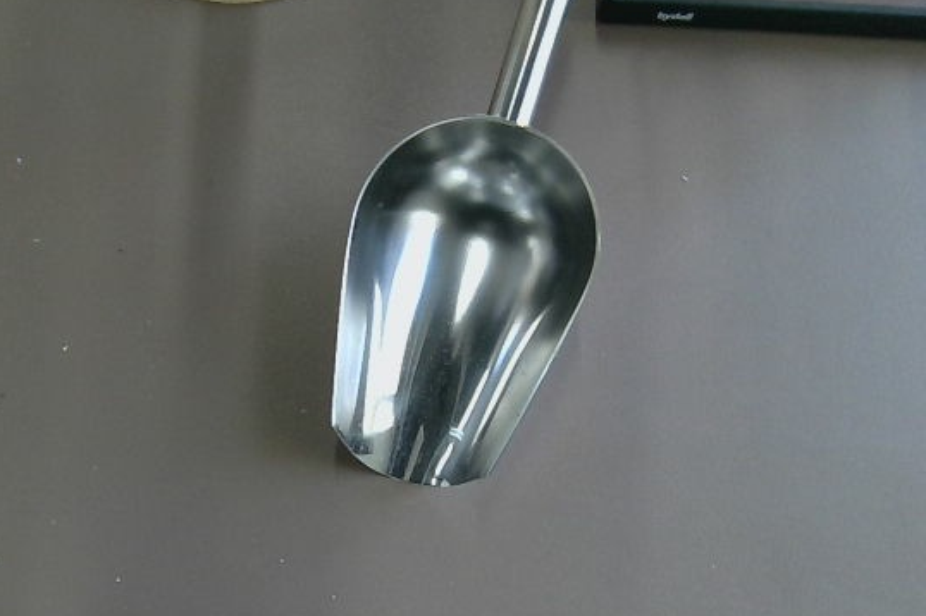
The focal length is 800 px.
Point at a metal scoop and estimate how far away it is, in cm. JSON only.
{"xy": [462, 334], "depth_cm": 32.0}
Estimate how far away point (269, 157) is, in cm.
36.0
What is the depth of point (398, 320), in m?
0.321
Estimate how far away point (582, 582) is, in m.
0.329
